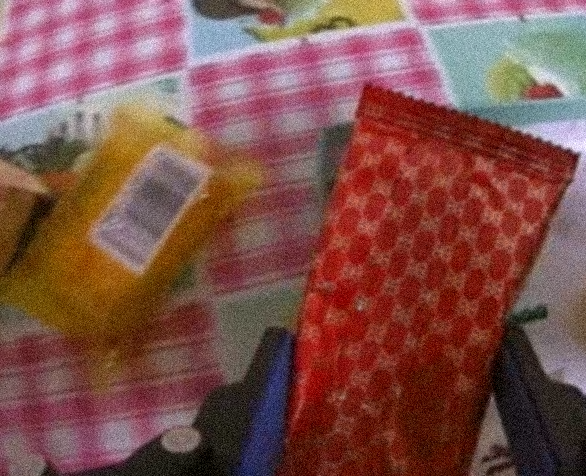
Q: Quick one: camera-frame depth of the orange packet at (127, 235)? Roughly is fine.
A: 18 centimetres
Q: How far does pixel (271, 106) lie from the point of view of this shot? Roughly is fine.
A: 25 centimetres
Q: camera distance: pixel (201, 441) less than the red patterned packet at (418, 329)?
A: Yep
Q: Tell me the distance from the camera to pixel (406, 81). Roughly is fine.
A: 25 centimetres
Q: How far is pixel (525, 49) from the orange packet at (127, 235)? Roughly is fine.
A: 22 centimetres
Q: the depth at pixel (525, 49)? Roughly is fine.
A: 25 centimetres
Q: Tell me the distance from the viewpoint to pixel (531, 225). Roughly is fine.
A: 12 centimetres
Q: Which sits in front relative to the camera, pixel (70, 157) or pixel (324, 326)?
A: Pixel (324, 326)
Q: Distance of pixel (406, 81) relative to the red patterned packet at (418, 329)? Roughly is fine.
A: 17 centimetres
